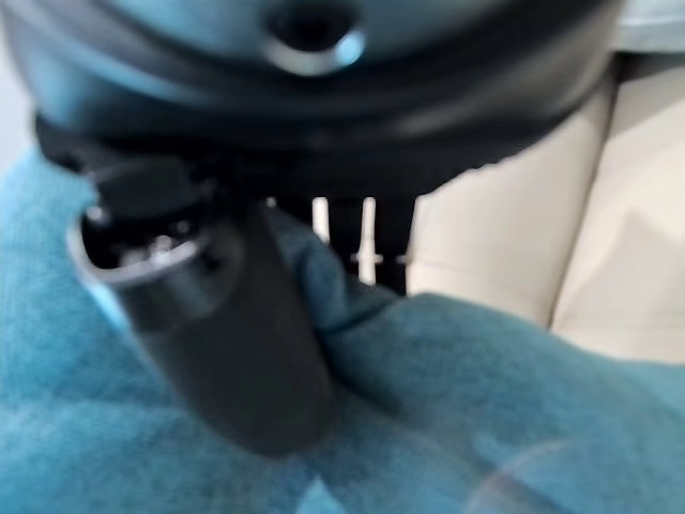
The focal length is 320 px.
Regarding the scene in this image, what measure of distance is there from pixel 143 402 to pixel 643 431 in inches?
4.92

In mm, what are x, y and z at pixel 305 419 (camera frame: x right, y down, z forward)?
(-8, 35, 75)

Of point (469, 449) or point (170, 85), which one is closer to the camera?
point (170, 85)

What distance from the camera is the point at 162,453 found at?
0.069m

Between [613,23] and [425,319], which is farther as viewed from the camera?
[425,319]

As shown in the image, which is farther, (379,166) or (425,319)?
(425,319)

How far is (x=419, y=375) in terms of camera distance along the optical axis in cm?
8.4

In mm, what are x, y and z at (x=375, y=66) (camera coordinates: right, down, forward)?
(5, -29, 47)

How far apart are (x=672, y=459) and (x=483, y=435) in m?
0.052

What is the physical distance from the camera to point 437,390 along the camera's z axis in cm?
8.4

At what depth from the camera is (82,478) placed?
65 mm

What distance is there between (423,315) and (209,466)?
2.48 inches

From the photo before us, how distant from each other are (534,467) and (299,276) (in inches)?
3.01

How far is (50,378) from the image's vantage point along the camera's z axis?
0.067 m

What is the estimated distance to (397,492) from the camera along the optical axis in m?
0.079

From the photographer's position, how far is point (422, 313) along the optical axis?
0.089 m

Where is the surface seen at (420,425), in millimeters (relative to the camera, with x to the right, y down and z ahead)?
(20, 41, 84)

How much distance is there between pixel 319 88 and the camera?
0.048m

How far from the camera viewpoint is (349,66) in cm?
4.7

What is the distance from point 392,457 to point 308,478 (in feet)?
0.071

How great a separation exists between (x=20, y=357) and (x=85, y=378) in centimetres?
1.3
